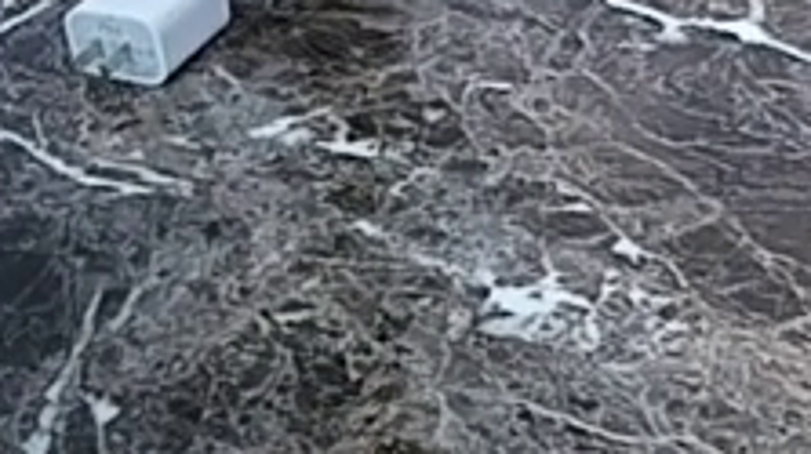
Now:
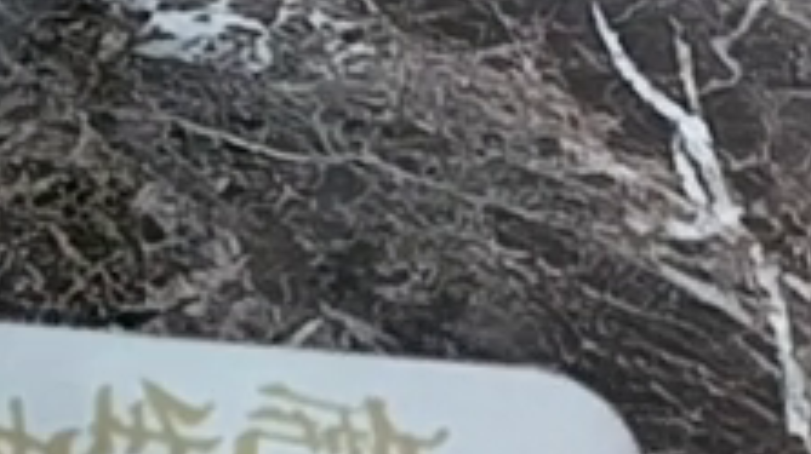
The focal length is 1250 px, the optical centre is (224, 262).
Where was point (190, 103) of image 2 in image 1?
[533, 384]
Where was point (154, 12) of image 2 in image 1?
[492, 288]
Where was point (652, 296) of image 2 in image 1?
out of view
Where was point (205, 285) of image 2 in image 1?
out of view
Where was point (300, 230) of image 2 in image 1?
out of view
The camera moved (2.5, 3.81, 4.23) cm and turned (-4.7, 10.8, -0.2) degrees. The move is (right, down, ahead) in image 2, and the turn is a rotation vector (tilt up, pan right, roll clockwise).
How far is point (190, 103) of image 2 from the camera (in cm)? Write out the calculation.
In image 1: (533, 384)
Lens distortion: small
With the camera's turn undone = (533, 384) rotated by (4.7, -10.8, 0.2) degrees = (290, 279)
Disparity in y = 279 − 103 = 176 px
Pixels from centre = 279 − 262 = 17 px
Depth = (focal length × move down − pixels from centre × move ahead) ÷ disparity = (1250 × 3.81 − 17 × 4.23) ÷ 176 = (4762.5 − 71.91) ÷ 176 = 4690.59 ÷ 176 = 26.7 cm
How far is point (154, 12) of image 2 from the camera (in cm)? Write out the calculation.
In image 1: (492, 288)
Lens distortion: small
With the camera's turn undone = (492, 288) rotated by (4.7, -10.8, 0.2) degrees = (253, 186)
Disparity in y = 186 − 12 = 174 px
Pixels from centre = 186 − 262 = -76 px
Depth = (focal length × move down − pixels from centre × move ahead) ÷ disparity = (1250 × 3.81 − (-76) × 4.23) ÷ 174 = (4762.5 − (-321.48)) ÷ 174 = 5083.98 ÷ 174 = 29.2 cm
